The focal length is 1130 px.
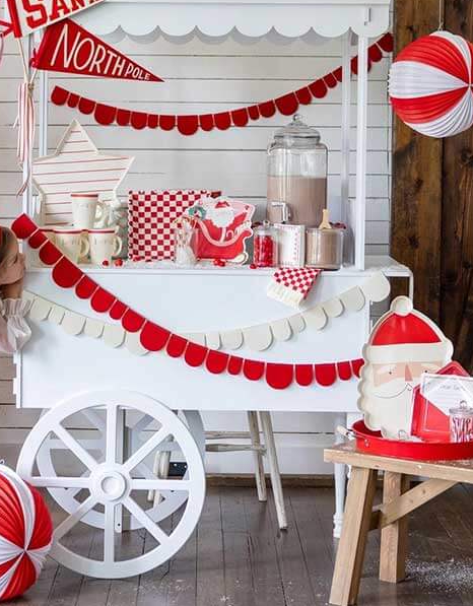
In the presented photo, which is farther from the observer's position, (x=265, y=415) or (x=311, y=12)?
(x=265, y=415)

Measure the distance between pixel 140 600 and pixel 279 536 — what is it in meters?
0.78

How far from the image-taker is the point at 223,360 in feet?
11.4

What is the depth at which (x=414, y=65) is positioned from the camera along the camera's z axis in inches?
144

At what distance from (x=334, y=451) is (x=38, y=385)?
0.94 meters

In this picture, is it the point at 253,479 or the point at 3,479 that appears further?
the point at 253,479

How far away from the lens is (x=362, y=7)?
11.4 ft

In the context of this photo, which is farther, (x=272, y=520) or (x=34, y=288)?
(x=272, y=520)

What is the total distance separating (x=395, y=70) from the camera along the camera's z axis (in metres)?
3.72

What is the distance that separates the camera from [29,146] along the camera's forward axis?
11.4ft

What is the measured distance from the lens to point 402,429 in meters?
3.19

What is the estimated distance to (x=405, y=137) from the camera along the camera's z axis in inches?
180

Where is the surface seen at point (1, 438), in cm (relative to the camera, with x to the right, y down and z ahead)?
(-97, 56, 465)

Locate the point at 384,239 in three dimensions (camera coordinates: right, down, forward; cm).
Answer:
(61, -26, 468)

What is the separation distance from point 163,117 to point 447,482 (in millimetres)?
2058

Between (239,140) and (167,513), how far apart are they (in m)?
1.57

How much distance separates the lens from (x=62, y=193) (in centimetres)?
360

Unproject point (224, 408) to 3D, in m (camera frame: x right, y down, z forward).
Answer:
(-0.04, 0.33, 3.54)

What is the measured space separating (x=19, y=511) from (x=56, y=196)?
1031 mm

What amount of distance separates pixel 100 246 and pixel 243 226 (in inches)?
18.1

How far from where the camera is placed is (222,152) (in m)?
4.58
